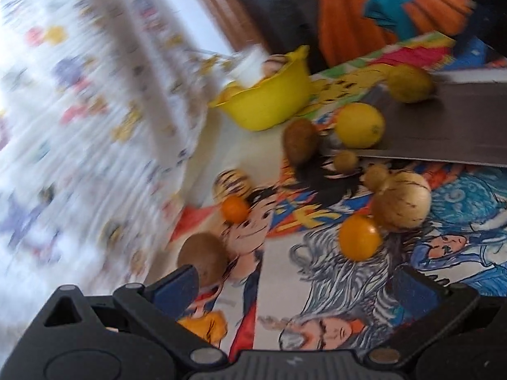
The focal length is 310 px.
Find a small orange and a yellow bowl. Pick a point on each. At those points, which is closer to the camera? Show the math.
Small orange: at (235, 208), depth ≈ 35.3 cm
Yellow bowl: at (269, 102), depth ≈ 51.1 cm
Compare the depths: 35.3 < 51.1
Closer to the camera: small orange
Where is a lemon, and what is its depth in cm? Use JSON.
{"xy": [360, 125], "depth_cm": 33.0}
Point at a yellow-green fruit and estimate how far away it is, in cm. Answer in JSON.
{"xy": [410, 84], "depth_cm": 34.9}
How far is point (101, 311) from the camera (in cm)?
8.0
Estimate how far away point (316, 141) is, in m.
0.391
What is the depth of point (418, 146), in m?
0.304
